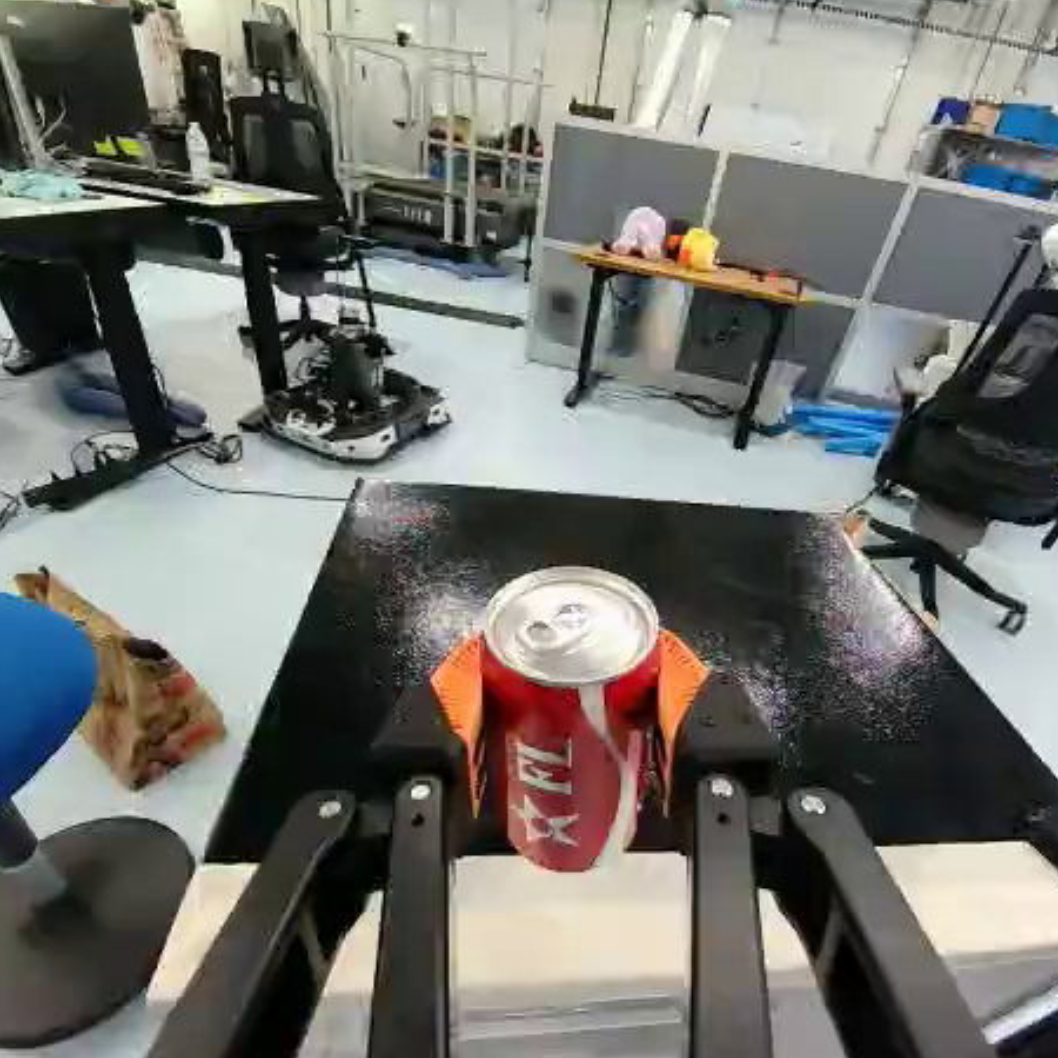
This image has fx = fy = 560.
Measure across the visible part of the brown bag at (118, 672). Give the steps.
True size: about 41.3 cm
Edges: (60, 578), (177, 766)
Apparent size = sqrt((177 - 60)^2 + (766 - 578)^2) = 221 px
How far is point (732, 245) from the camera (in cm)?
271.8
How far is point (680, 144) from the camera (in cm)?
252.2
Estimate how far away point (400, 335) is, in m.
3.430
